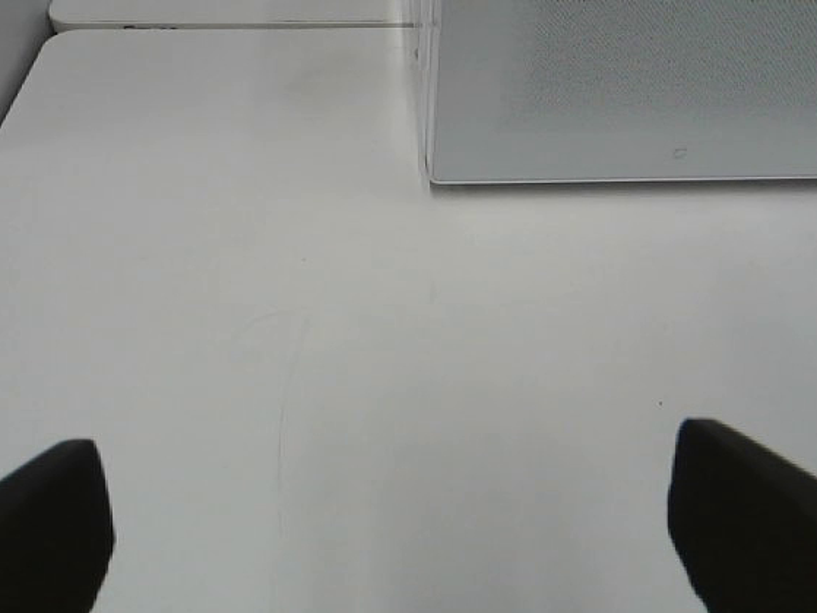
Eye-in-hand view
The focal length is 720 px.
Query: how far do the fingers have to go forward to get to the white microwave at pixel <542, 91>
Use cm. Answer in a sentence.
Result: The approach-axis offset between the TCP and the white microwave at pixel <542, 91> is 39.6 cm.
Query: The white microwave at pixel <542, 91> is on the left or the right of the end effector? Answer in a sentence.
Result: To bring the tool in line with the white microwave at pixel <542, 91>, nudge it right.
